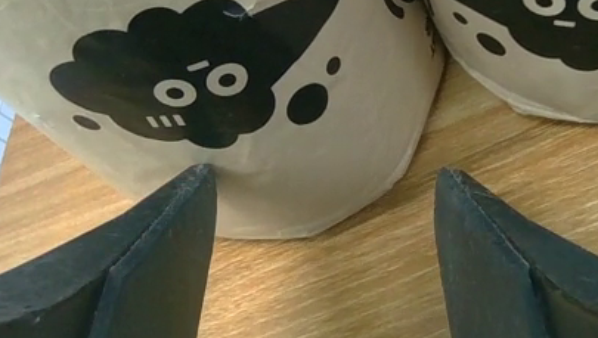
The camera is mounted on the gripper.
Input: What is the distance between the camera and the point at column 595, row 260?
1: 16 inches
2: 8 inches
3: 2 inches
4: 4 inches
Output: 4
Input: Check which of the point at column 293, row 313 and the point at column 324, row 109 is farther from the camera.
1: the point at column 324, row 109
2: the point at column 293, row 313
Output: 2
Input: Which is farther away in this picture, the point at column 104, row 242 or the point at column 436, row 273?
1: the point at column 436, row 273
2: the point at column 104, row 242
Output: 1
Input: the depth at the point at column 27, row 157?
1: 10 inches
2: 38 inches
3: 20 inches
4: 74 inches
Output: 1
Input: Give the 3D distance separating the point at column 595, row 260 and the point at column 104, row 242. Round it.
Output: 3 inches
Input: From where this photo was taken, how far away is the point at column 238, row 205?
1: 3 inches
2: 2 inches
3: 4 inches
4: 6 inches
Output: 4
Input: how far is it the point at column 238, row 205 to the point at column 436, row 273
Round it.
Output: 2 inches
